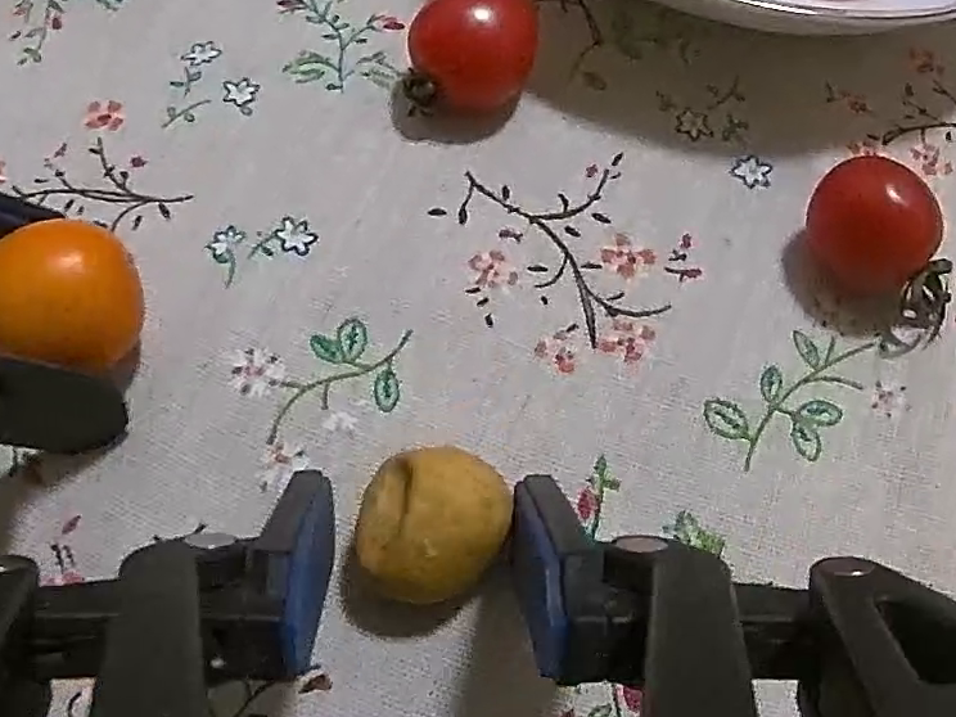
Facing the camera, which way do I nudge the orange tomato located at 58,291 so it gets nearer the small tan fruit located at 436,510, my left or right?

left

Is less or more of the orange tomato located at 58,291 found on the photo's right half than on its left half?

less

